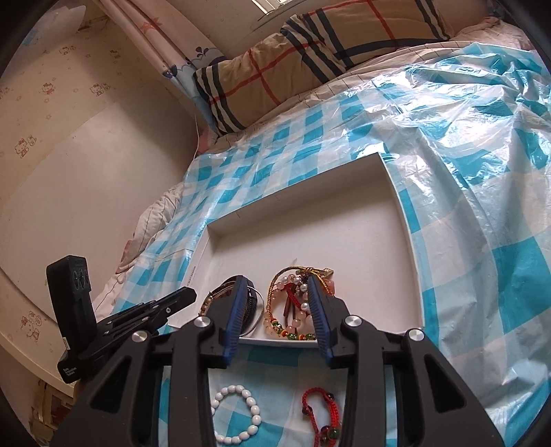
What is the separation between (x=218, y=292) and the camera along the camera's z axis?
0.828ft

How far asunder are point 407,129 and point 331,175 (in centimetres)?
13.3

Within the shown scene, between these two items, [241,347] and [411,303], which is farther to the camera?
[241,347]

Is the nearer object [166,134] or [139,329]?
[139,329]

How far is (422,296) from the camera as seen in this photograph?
12.3 cm

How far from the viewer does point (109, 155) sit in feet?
2.337

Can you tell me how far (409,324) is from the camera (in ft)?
0.393

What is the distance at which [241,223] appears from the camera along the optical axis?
327 mm

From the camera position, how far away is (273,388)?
145 mm

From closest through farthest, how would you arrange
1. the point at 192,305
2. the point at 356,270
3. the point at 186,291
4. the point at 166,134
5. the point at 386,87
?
the point at 356,270 → the point at 186,291 → the point at 192,305 → the point at 386,87 → the point at 166,134

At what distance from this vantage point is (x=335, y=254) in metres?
0.202

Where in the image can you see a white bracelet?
(236, 418)

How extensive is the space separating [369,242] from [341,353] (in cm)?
14.3

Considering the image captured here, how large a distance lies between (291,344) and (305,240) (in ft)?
0.406

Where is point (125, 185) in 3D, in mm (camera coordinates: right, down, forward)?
(-692, -206, 775)

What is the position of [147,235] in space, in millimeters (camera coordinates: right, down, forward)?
(-446, 16, 638)

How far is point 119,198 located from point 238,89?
708 millimetres

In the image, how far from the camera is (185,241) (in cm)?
42.9
